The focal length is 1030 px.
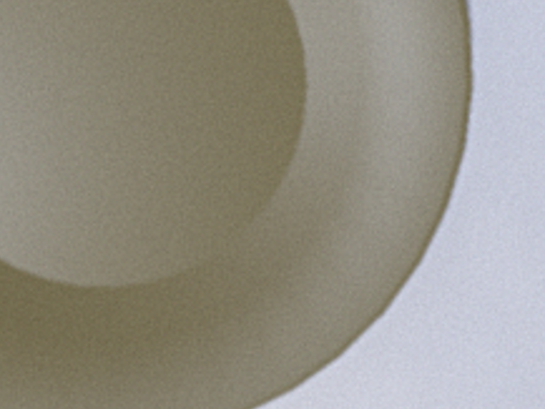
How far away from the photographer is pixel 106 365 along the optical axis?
353 millimetres

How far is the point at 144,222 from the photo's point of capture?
1.154 feet

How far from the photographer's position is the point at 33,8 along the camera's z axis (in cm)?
32.8

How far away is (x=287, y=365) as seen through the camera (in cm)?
35.6

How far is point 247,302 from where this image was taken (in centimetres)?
35.8

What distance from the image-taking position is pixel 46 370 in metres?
0.35
